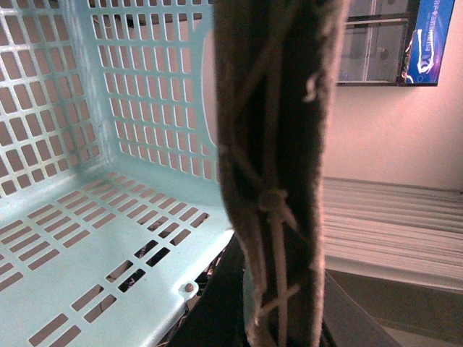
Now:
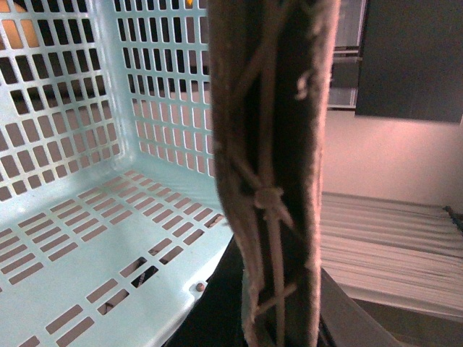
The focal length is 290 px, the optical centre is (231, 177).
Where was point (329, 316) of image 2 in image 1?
on the gripper
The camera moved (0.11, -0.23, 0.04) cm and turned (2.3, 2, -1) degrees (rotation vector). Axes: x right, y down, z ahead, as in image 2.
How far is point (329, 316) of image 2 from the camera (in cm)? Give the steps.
Match in image 1: it moves with the camera, so can't triangulate
Depth ≈ 6.8 cm
